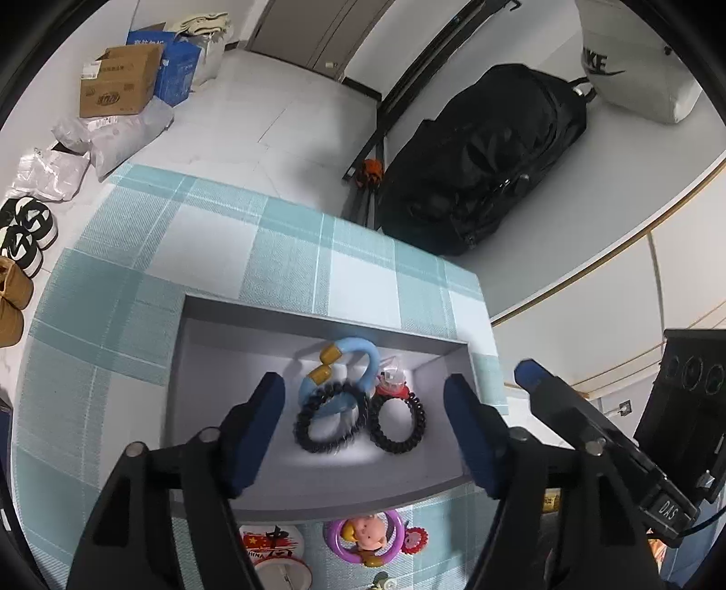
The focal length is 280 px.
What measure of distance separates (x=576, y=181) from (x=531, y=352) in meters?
0.398

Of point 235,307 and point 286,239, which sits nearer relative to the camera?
point 235,307

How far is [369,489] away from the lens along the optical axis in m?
0.163

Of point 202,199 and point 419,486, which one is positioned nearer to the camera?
point 419,486

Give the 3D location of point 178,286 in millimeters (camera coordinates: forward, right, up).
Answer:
(163, -127, 16)

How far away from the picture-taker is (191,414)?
0.133 meters

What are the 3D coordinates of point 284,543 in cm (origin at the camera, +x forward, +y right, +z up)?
(11.6, -4.6, -13.8)

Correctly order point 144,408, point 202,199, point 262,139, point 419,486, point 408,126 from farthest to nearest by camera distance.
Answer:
point 408,126
point 262,139
point 202,199
point 419,486
point 144,408

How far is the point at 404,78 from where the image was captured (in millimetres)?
1498

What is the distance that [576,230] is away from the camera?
309 mm

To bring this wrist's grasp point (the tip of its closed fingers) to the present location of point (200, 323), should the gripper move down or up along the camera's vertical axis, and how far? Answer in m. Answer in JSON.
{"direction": "up", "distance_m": 0.027}

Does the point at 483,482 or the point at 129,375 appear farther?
the point at 129,375

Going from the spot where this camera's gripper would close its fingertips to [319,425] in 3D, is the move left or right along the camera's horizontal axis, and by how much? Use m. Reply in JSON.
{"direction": "left", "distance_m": 0.028}

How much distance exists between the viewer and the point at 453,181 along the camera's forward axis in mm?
388

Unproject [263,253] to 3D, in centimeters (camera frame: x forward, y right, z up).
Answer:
(21.2, -8.0, 4.5)

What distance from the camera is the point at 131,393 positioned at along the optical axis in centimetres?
11.8

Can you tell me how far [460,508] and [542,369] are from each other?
14.8 cm

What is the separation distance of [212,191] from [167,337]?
0.460 feet

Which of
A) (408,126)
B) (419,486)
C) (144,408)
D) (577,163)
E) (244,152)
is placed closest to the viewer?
(144,408)

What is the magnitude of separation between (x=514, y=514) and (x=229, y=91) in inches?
64.80

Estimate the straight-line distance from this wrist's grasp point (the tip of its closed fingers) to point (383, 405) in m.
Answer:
0.083

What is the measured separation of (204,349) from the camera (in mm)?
154

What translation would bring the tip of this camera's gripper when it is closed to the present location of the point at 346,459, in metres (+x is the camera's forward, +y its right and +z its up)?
(0.036, -0.010, -0.065)

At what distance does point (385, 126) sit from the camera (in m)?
0.837

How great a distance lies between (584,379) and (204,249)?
46.30 inches

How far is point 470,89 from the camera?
0.367m

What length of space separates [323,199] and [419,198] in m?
0.584
